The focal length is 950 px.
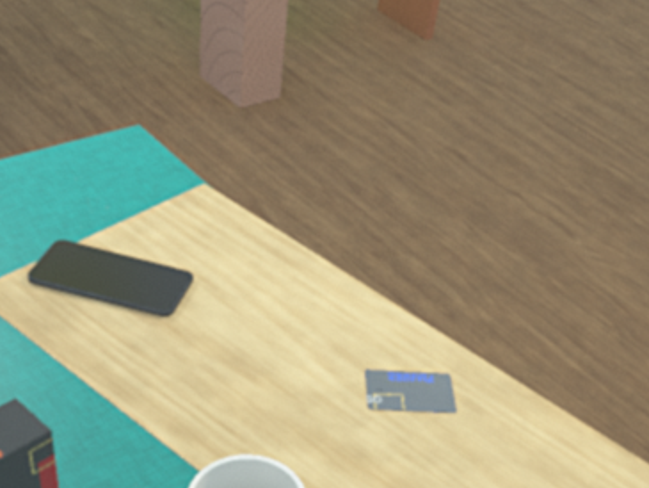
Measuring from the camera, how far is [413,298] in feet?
8.228

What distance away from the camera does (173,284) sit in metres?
0.979

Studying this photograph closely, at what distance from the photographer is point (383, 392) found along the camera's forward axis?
895mm

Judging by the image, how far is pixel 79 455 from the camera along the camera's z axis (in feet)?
2.639

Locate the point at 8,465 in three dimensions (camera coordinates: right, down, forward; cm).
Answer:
(-19.6, 13.8, 60.7)

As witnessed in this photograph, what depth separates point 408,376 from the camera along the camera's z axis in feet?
3.005

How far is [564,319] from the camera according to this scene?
8.219 feet

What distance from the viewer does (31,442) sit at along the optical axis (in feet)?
2.008

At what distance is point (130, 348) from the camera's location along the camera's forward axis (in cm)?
91.1

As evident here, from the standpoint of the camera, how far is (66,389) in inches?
33.96
